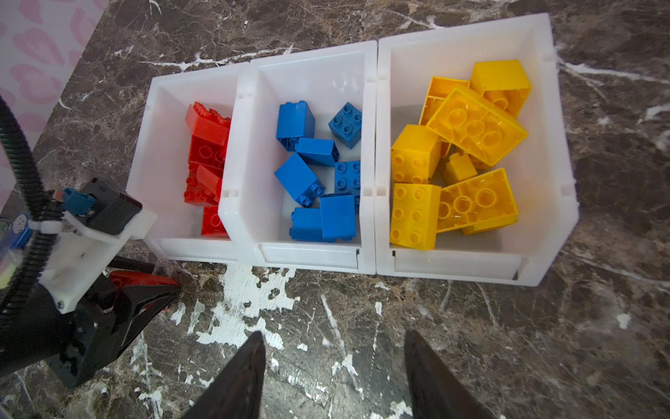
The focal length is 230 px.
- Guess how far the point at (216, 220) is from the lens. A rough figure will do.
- 10in.
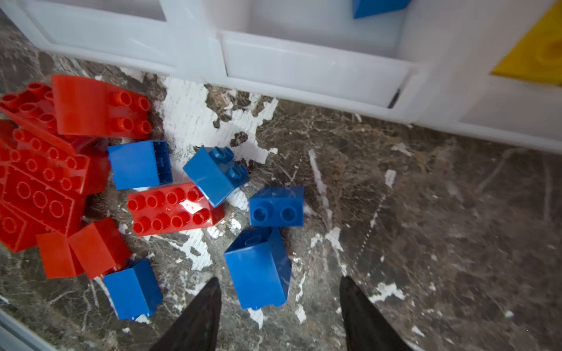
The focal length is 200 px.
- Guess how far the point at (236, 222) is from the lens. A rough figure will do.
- 6in.
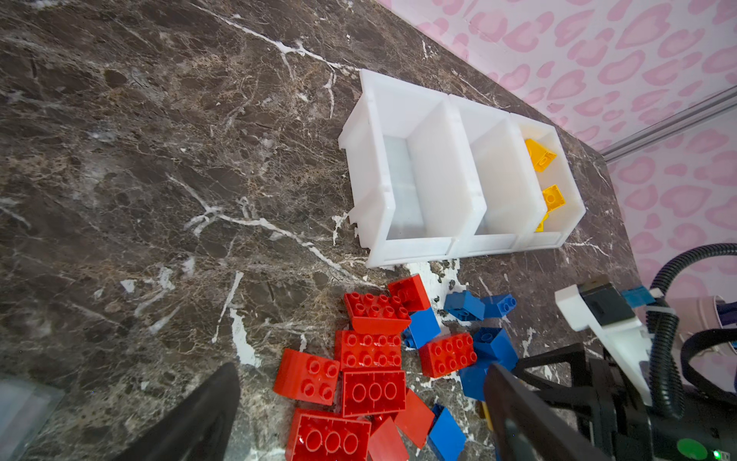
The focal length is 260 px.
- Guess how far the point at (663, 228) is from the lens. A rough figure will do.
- 25in.
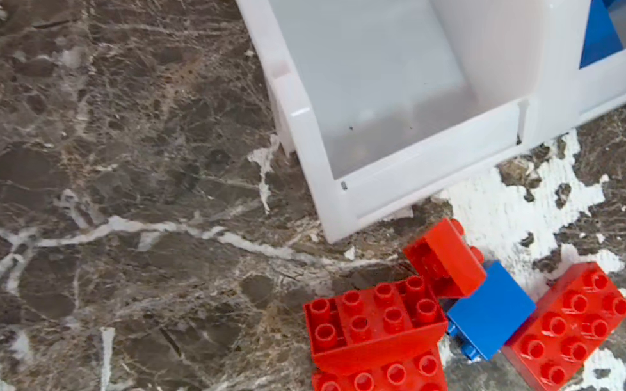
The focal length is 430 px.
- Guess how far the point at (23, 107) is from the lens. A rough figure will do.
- 10in.
